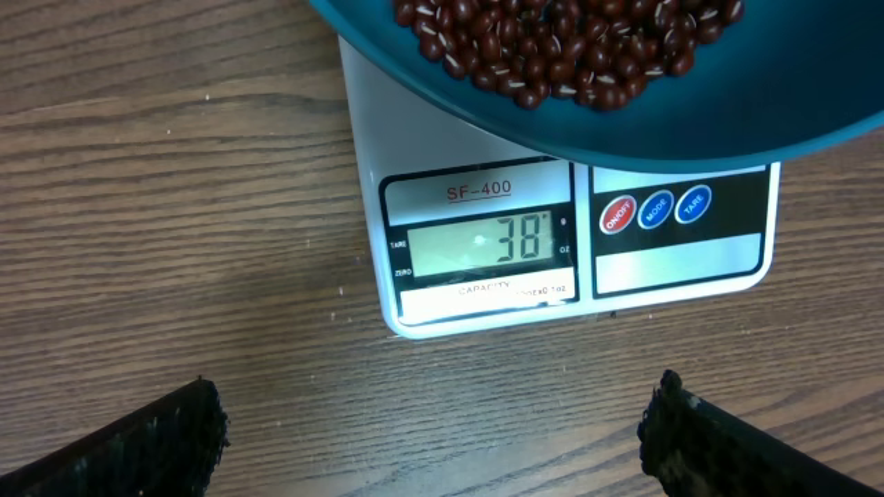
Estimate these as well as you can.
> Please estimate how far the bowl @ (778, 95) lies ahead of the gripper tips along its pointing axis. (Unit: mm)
Approx. 38 mm.
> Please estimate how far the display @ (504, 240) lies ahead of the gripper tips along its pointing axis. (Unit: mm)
Approx. 77 mm.
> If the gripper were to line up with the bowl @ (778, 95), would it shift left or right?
I'm going with right.
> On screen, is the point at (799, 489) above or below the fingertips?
In the image, the point at (799, 489) is below the fingertips.
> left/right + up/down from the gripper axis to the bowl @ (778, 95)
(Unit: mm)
The gripper should go 79 mm right and 59 mm up.
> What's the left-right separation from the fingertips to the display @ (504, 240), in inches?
Looks like 0.9 in right.
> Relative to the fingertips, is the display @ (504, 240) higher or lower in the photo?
The display @ (504, 240) is higher in the photo.
